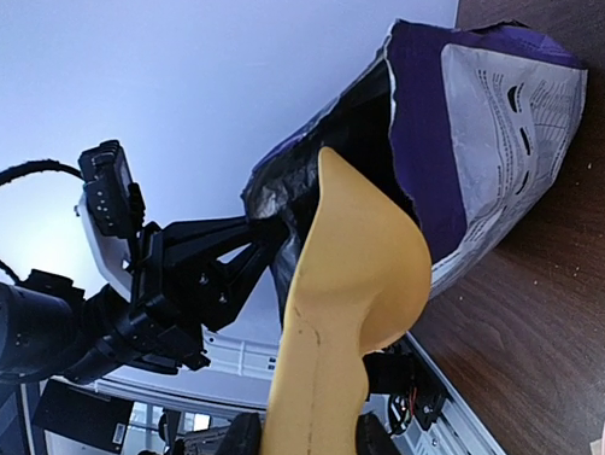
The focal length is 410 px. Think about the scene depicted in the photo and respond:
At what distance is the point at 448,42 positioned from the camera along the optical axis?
0.194m

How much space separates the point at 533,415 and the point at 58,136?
0.807 meters

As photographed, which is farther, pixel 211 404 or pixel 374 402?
pixel 211 404

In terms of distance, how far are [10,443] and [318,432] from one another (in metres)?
4.754

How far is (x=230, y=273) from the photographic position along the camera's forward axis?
0.908 ft

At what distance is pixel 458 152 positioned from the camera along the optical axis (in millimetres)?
201

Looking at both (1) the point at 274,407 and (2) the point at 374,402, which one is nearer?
(1) the point at 274,407

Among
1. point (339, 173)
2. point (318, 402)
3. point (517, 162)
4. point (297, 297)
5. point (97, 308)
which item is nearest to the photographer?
point (318, 402)

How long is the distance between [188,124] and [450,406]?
23.20 inches

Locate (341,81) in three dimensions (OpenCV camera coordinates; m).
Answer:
(0.069, -0.255, 0.685)

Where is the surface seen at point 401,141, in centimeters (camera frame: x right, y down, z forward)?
(4.5, -3.9, 18.1)

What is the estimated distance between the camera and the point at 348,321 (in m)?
0.106

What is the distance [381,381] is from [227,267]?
36.2 cm

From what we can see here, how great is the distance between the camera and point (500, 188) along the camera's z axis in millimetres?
224

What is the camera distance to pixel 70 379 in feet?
0.869

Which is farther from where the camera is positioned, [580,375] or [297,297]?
[580,375]

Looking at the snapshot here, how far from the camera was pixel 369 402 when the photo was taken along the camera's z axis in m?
0.692

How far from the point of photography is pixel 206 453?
1.292 metres

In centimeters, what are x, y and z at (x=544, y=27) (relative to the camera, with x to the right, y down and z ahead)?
(28.4, -23.2, 38.1)

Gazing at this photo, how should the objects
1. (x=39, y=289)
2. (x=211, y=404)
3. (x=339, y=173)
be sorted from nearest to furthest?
(x=339, y=173) → (x=39, y=289) → (x=211, y=404)

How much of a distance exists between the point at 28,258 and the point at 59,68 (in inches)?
14.33

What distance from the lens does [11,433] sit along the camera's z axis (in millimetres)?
3057

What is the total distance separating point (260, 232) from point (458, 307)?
347 millimetres
